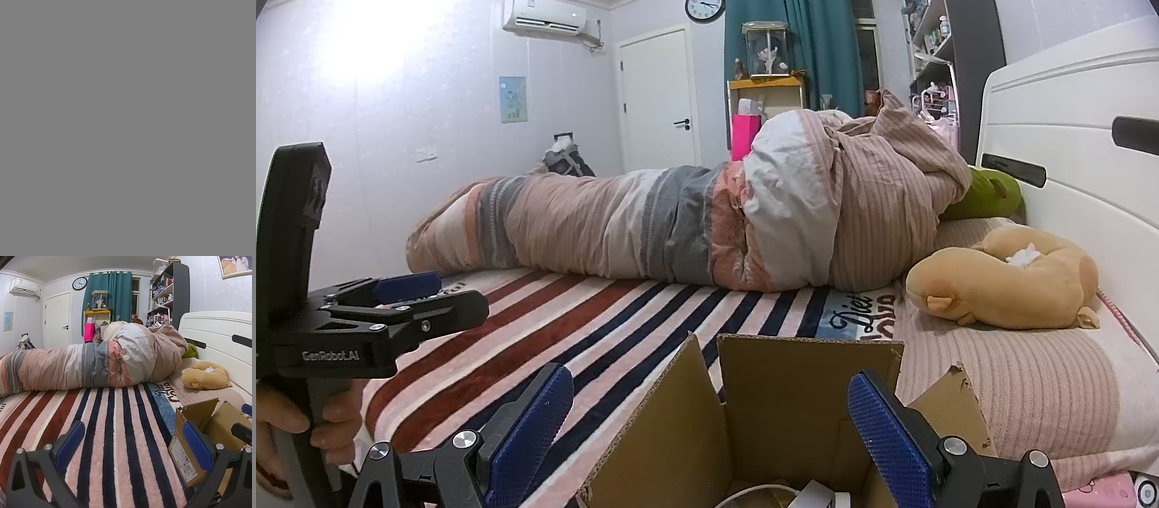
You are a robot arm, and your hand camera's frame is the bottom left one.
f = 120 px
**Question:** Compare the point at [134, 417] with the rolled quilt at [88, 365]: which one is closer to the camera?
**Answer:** the point at [134, 417]

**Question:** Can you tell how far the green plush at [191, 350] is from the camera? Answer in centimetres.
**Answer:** 81.8cm

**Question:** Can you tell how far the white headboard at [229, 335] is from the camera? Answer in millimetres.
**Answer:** 562mm

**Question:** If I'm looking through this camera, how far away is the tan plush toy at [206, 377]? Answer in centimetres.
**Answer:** 48.3cm

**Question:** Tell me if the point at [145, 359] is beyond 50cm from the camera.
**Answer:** yep

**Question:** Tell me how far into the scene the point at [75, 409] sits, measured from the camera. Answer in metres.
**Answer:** 0.496m

